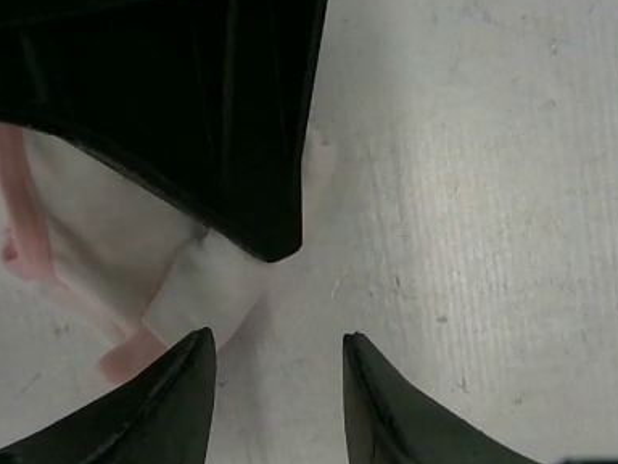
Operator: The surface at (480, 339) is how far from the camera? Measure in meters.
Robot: About 0.210m.
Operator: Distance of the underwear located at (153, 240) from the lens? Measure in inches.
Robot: About 7.5in.
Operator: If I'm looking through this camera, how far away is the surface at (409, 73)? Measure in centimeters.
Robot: About 20.3cm.
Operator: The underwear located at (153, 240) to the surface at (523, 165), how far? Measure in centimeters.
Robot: About 12.0cm.
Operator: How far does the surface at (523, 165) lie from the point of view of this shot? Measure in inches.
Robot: About 8.2in.
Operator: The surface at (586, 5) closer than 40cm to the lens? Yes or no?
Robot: Yes.
